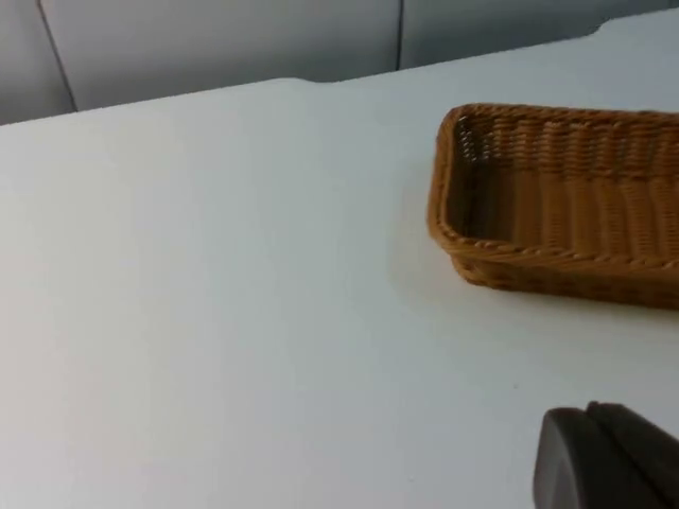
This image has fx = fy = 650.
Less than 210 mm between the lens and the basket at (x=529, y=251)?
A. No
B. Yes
A
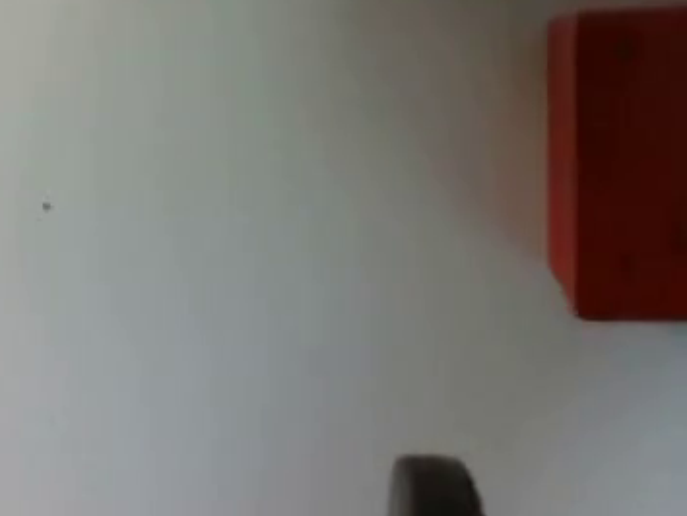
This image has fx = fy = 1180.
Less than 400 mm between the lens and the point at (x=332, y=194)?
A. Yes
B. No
A
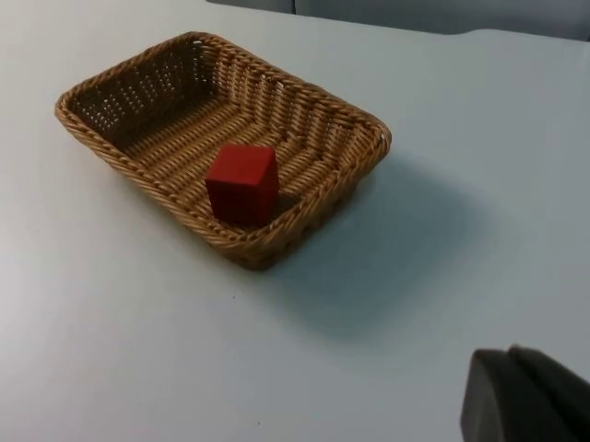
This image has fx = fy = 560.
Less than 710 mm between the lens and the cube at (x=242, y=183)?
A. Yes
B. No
A
